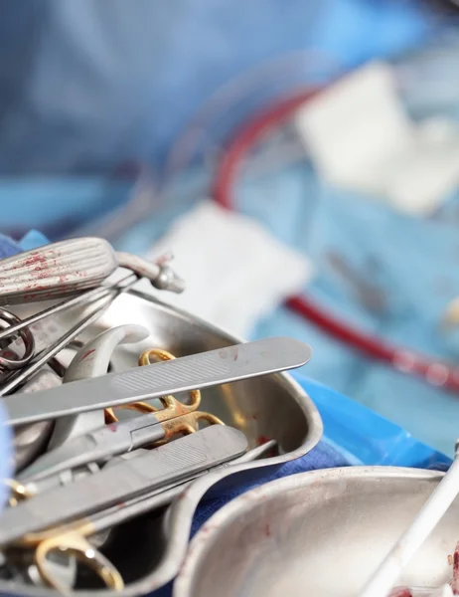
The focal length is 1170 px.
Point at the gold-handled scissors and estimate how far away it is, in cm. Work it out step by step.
Pixel: (73, 548)
Opposite edges: (24, 536), (121, 576)
Size in pixels = √((121 - 24)² + (576 - 536)²) = 105 px
Physical size ≈ 4.2 cm
Distance = focal length · physical size / size in pixels = 1170 · 4.2 / 105 = 46.8 cm
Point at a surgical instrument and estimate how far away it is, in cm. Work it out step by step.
Pixel: (113, 518)
Opposite edges: (34, 558), (272, 441)
Size in pixels = √((272 - 34)² + (558 - 441)²) = 265 px
Physical size ≈ 11.1 cm
Distance = focal length · physical size / size in pixels = 1170 · 11.1 / 265 = 49.0 cm
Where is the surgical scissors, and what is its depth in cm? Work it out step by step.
Pixel: (114, 441)
Opposite edges: (19, 477), (214, 415)
Size in pixels = √((214 - 19)² + (477 - 415)²) = 205 px
Physical size ≈ 9.0 cm
Distance = focal length · physical size / size in pixels = 1170 · 9.0 / 205 = 51.4 cm
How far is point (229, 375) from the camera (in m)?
0.558
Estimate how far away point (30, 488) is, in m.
0.483
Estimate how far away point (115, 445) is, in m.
0.517
